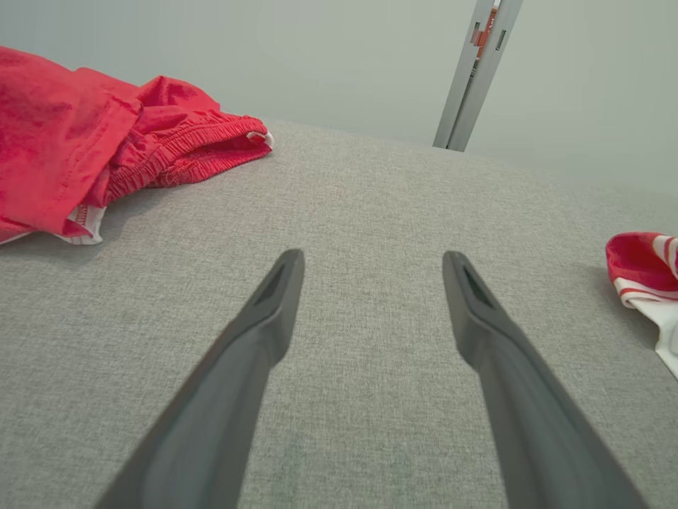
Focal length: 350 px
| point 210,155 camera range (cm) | 30.2 |
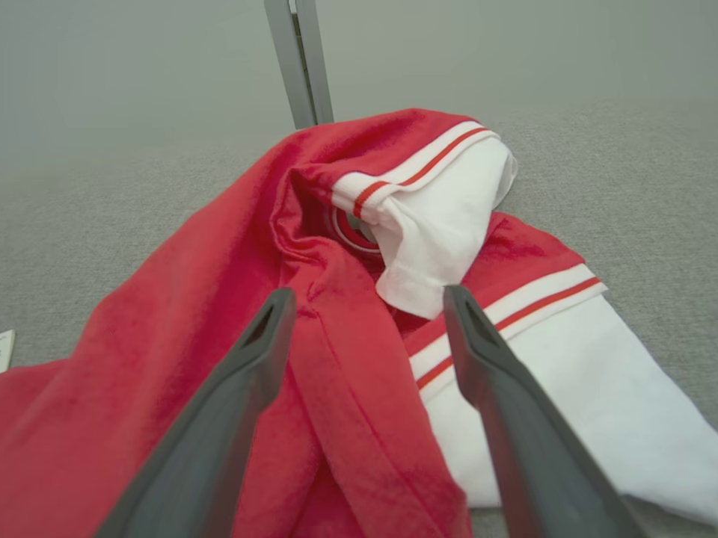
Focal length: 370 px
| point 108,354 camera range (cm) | 12.5 |
